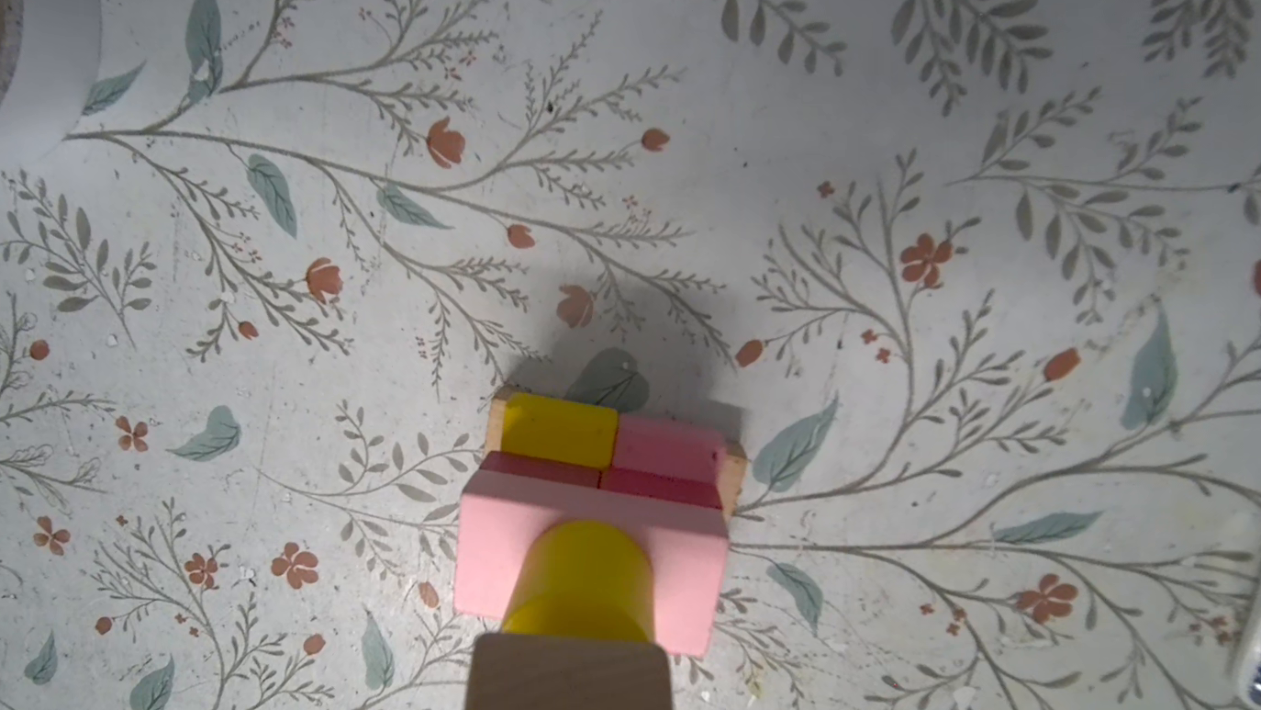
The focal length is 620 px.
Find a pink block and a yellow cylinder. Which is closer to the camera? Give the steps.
Pink block: at (667, 448), depth ≈ 16.0 cm
Yellow cylinder: at (588, 552), depth ≈ 12.4 cm
Comparison: 12.4 < 16.0
Closer: yellow cylinder
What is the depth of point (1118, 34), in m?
0.151
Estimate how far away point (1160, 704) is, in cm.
19.5
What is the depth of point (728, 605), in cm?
20.3
